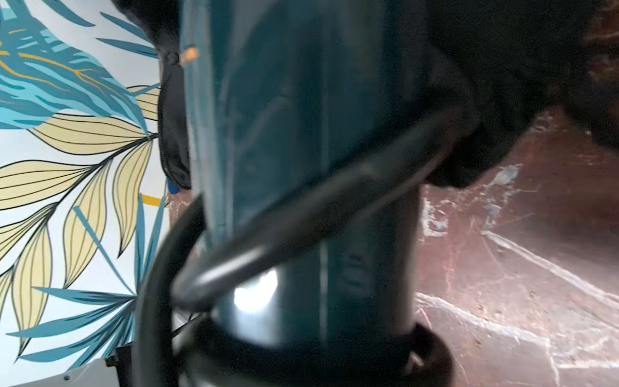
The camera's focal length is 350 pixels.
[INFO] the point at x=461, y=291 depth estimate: 21.2 centimetres
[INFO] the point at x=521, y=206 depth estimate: 18.1 centimetres
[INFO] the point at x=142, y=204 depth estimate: 70.3 centimetres
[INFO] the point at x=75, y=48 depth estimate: 62.9 centimetres
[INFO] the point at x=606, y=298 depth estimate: 15.6 centimetres
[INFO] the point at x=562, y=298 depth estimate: 17.0 centimetres
